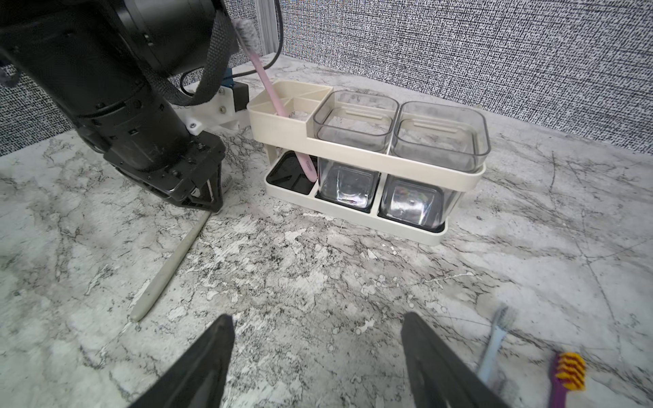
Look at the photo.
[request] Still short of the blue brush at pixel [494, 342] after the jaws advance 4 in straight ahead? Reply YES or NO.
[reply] NO
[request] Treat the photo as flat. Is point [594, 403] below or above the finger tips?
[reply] In the photo, point [594, 403] is below the finger tips.
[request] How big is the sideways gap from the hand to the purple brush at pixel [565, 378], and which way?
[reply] 17.9 cm to the right, more or less.
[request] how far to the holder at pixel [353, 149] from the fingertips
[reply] 15.2 cm.
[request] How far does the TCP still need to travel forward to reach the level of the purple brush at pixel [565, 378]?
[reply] 3.3 cm.
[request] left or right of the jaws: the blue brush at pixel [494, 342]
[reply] The answer is right.
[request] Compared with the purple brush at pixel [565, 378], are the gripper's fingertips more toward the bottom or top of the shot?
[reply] The gripper's fingertips are nearer the top of the shot than the purple brush at pixel [565, 378].
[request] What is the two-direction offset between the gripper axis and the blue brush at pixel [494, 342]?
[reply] It's 14.6 cm to the right and 9.7 cm down in the gripper's frame.
